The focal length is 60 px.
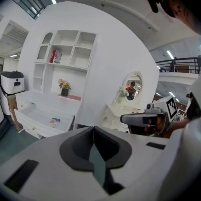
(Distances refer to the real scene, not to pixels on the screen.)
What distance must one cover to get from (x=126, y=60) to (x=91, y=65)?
0.728 meters

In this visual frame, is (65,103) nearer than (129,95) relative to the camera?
Yes

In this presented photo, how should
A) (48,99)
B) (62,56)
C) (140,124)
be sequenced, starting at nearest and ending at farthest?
1. (140,124)
2. (48,99)
3. (62,56)

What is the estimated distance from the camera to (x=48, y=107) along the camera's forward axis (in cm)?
49.2

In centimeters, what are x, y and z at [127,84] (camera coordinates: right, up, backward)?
(58.8, 32.8, -120.6)

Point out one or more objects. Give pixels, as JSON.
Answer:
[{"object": "oval mirror", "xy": [134, 84]}]

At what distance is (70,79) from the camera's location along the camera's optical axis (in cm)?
97.9

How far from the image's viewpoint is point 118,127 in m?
0.906

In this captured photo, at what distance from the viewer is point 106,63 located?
3.291 feet

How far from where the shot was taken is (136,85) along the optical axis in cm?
126.2

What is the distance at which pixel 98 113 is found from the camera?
128.0cm

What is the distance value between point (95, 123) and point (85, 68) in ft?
3.757

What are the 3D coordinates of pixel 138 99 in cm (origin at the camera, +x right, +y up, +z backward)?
(90.6, 2.0, -132.8)

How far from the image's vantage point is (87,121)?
1.283 m

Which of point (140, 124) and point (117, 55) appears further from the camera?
point (117, 55)

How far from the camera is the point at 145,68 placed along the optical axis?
1.163 meters

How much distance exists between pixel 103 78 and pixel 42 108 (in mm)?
1078

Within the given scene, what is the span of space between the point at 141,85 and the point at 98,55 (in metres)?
1.157
